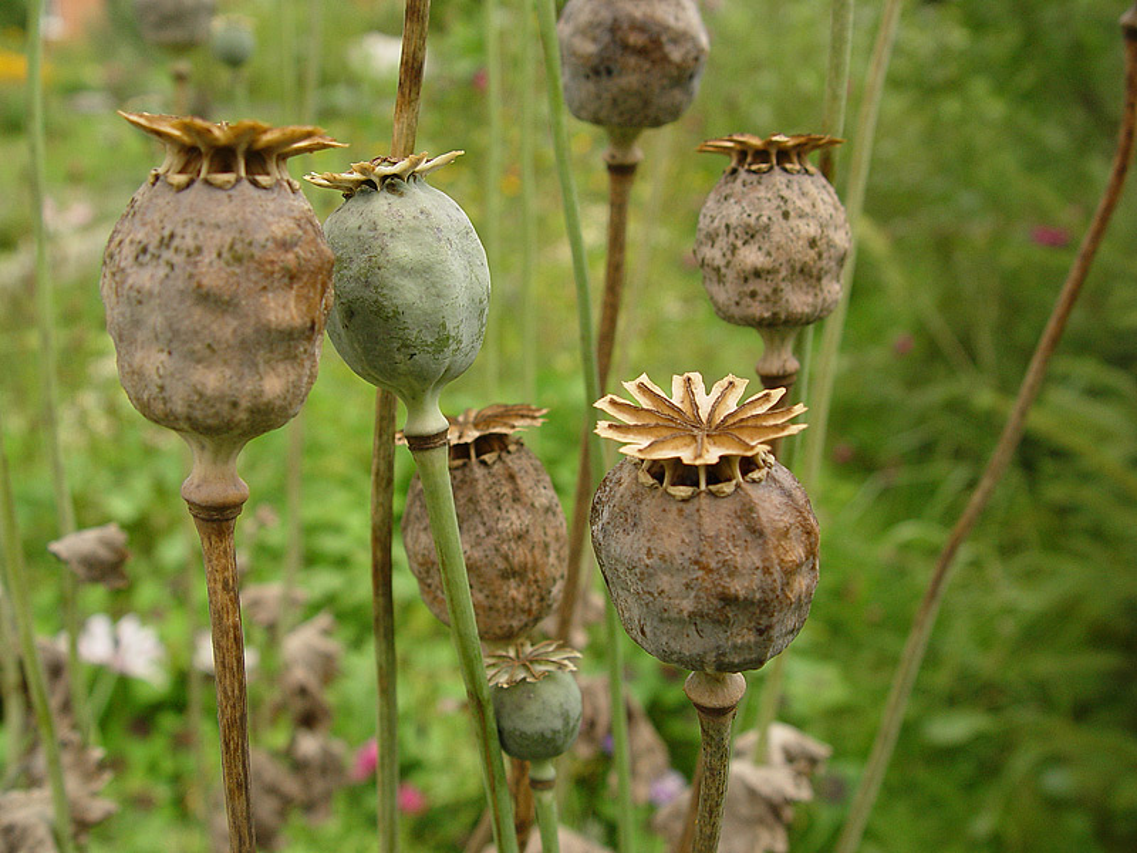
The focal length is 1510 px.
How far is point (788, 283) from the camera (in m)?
0.308
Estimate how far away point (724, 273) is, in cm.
31.3
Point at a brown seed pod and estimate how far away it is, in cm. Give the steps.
Position in the image: (219, 285)
Endpoints: (208, 501), (225, 125)
Span in the image = √((225 - 208)² + (501 - 125)²) = 376 px
True span ≈ 5.9 cm
Depth = focal length × true span / span in the image = 1510 × 5.9 / 376 = 23.7 cm
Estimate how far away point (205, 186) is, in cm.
23.4
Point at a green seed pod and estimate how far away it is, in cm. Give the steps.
Position in the image: (404, 282)
Endpoints: (384, 159), (429, 432)
Span in the image = √((429 - 384)² + (432 - 159)²) = 277 px
True span ≈ 4.7 cm
Depth = focal length × true span / span in the image = 1510 × 4.7 / 277 = 25.6 cm
